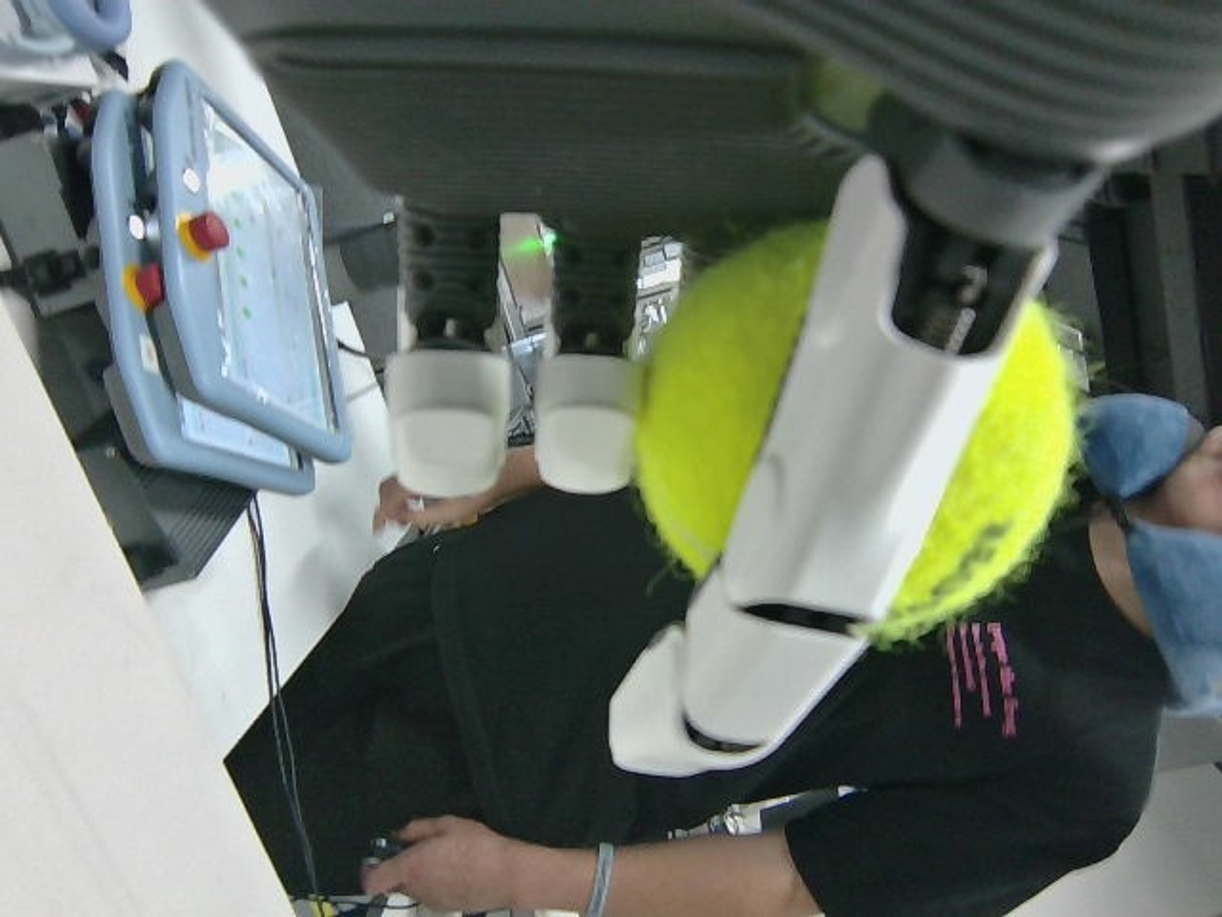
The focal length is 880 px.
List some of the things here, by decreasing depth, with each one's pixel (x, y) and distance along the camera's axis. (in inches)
1. grey wristband: [606, 853], 31.9 in
2. black t-shirt: [999, 753], 31.8 in

